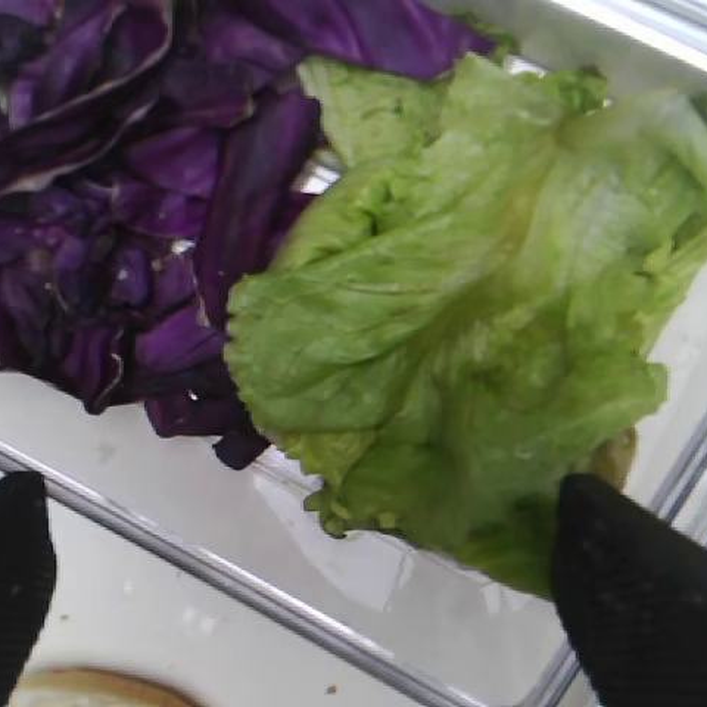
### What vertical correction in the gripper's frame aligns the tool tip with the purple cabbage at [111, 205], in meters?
0.039 up

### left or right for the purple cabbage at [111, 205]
left

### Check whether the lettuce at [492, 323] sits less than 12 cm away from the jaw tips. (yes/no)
Yes

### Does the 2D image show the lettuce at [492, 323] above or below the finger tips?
Above

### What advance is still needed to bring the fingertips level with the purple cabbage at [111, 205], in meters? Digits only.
0.073

